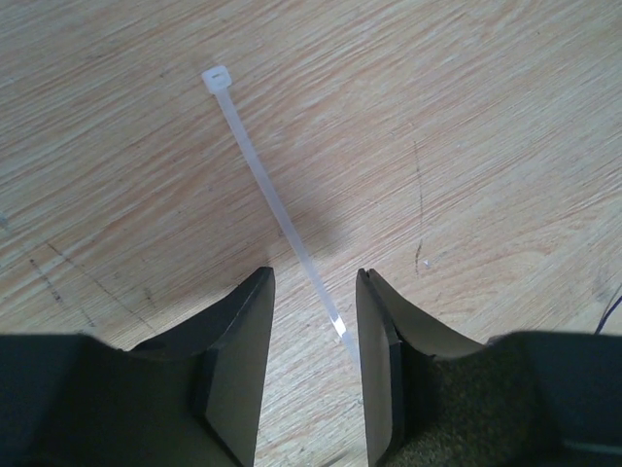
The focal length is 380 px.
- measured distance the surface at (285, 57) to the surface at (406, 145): 0.062m
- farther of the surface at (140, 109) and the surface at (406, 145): the surface at (406, 145)
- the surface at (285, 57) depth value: 0.135m
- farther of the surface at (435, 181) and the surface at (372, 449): the surface at (435, 181)
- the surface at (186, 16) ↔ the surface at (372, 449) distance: 0.142m
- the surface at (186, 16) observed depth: 0.121m
